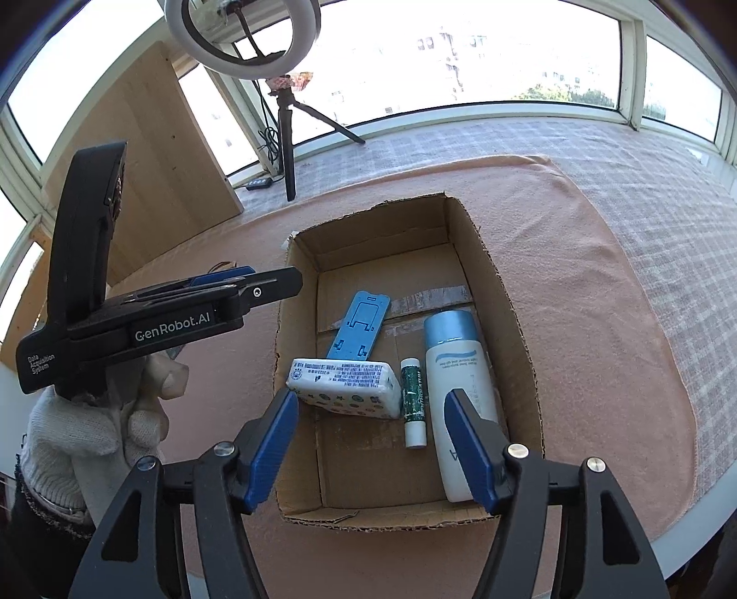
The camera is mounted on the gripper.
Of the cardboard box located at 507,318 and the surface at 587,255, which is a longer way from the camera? I'd go with the surface at 587,255.
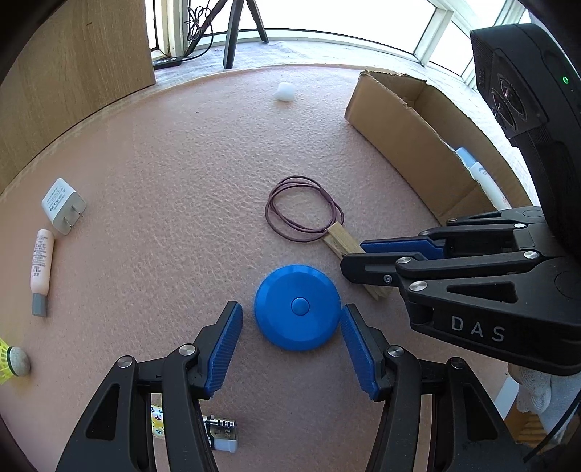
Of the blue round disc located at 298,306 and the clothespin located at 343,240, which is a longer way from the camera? I'd go with the clothespin.
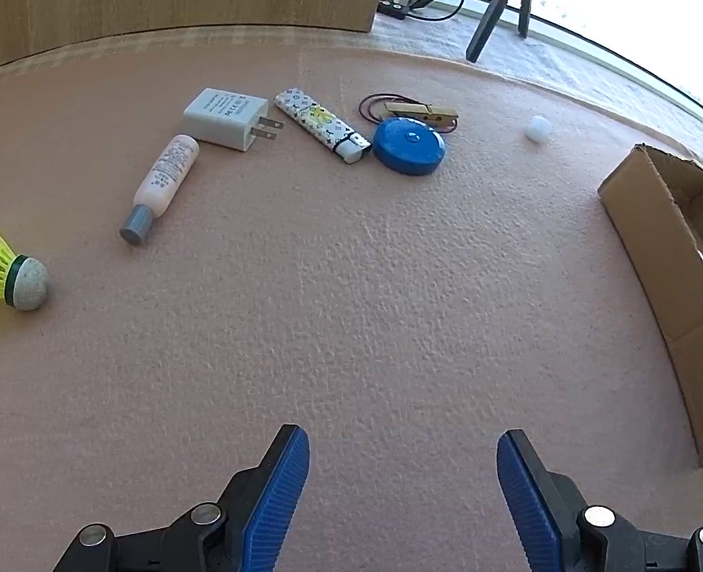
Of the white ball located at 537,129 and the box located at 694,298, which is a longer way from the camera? I'd go with the white ball.
